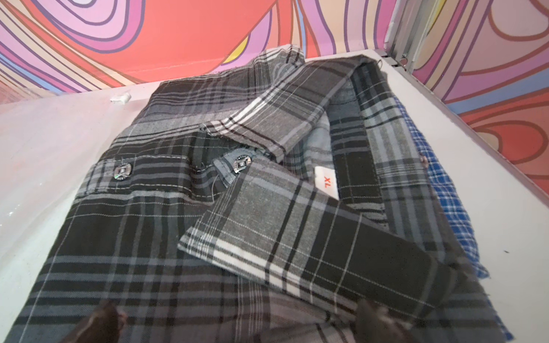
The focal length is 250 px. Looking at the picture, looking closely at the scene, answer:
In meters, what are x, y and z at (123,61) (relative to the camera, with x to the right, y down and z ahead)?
(-0.242, -0.164, 0.367)

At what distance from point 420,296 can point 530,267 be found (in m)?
0.112

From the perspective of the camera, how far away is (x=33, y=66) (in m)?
0.340

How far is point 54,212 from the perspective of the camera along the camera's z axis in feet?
0.642

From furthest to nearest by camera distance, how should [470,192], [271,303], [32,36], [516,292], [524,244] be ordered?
1. [32,36]
2. [470,192]
3. [524,244]
4. [516,292]
5. [271,303]

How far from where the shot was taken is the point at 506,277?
18.0 centimetres

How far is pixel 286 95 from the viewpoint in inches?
7.61

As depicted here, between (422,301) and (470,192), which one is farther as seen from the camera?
(470,192)

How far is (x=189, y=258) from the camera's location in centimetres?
13.1

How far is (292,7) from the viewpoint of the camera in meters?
0.381

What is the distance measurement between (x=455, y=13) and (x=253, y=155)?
1.157ft

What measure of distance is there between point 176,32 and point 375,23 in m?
0.313

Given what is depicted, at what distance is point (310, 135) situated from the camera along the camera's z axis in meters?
0.182

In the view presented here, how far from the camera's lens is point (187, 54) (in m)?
0.384

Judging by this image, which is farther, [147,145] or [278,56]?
[278,56]

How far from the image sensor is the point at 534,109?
282mm

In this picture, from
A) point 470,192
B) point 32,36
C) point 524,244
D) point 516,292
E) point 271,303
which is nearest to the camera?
point 271,303

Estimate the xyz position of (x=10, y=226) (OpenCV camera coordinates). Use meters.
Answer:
(-0.229, 0.044, 0.184)

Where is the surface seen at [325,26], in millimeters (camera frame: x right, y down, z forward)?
(76, -212, 408)

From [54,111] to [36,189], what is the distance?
0.151 metres

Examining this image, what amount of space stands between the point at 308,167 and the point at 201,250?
83 millimetres

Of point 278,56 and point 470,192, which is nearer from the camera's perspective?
point 470,192

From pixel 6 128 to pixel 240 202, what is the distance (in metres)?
0.363
